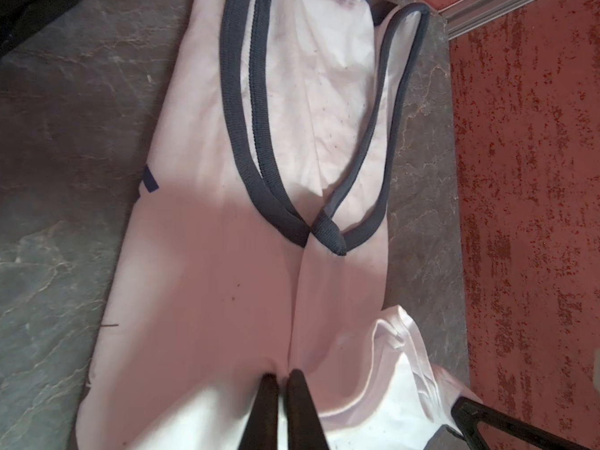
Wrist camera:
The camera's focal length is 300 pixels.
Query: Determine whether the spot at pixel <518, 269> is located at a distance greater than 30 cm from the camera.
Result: Yes
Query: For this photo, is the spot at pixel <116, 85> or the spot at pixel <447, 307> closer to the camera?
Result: The spot at pixel <116, 85>
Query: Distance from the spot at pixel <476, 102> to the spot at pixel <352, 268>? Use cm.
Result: 37.4 cm
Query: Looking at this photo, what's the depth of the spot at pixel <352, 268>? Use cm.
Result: 28.3 cm
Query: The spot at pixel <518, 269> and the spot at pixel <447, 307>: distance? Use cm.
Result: 14.0 cm
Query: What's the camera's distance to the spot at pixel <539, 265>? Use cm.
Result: 45.0 cm
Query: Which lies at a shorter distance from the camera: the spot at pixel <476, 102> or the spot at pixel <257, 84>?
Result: The spot at pixel <257, 84>
